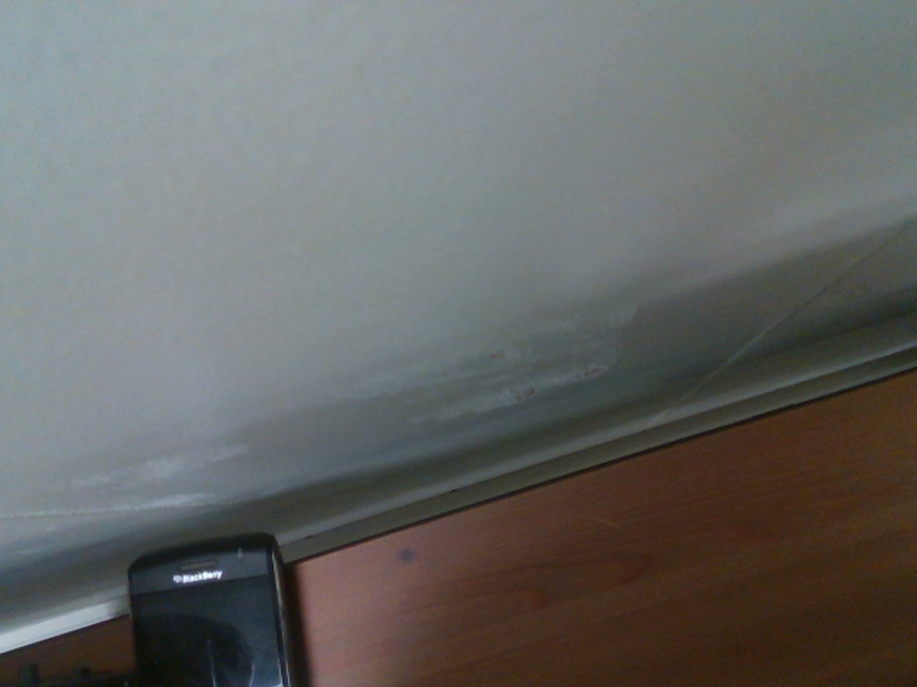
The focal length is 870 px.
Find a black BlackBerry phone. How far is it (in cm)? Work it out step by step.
Position in the image: (212, 613)
Edge pixels: (131, 623), (283, 609)
Apparent size = sqrt((283 - 131)**2 + (623 - 609)**2) = 153 px
Physical size ~ 5.5 cm
Distance = focal length * physical size / apparent size = 870 * 5.5 / 153 = 31.3 cm
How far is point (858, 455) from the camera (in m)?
0.314
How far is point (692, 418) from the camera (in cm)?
32.7
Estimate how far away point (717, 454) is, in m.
0.319
